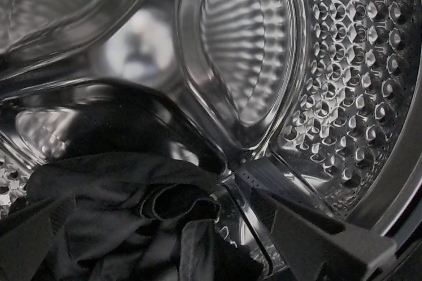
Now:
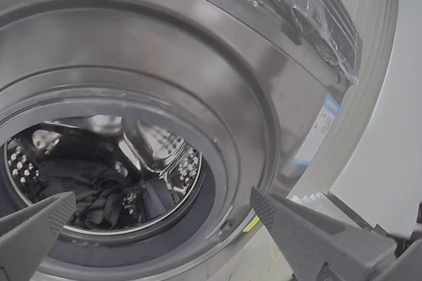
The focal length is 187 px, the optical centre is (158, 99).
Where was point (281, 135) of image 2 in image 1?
out of view
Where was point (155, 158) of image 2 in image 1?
[246, 121]
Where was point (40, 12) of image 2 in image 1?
out of view
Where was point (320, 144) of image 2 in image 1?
out of view
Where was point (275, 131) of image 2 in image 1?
out of view
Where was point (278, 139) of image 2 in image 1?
out of view
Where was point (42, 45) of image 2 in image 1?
out of view
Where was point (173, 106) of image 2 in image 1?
out of view
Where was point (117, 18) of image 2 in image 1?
out of view
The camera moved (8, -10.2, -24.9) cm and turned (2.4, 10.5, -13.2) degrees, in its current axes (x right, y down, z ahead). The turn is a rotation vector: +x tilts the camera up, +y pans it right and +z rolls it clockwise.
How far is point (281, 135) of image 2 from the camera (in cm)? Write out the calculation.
Match in image 1: out of view, so can't triangulate
Estimated depth ≈ 20.0 cm
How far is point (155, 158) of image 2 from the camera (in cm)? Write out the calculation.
Match in image 1: (246, 121)
Lens distortion: too large to triangulate
Estimated depth ≈ 53.4 cm
